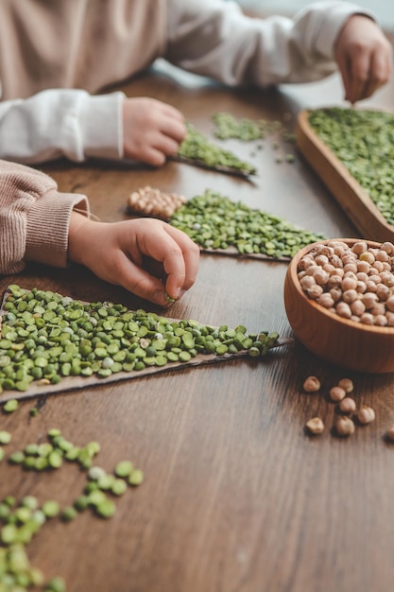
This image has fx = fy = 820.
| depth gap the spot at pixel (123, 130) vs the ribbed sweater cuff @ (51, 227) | 15.1 cm |
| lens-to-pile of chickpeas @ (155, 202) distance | 74.8 cm |
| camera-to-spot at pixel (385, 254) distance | 61.6 cm |
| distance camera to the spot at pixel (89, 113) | 81.0 cm |
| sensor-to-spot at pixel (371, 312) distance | 57.7 cm |
